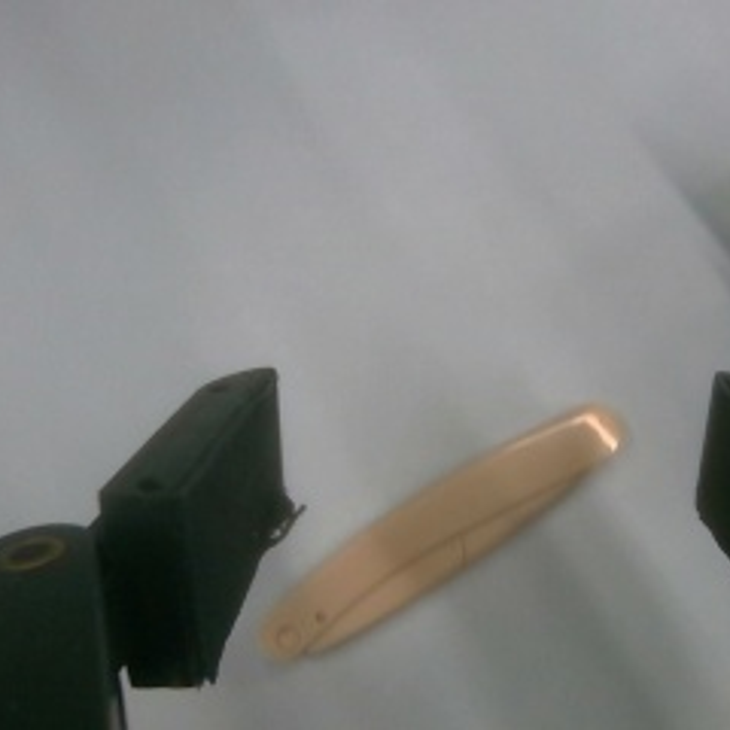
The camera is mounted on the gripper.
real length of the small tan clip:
8.3 centimetres
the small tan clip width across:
1.7 centimetres
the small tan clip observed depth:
12.9 centimetres
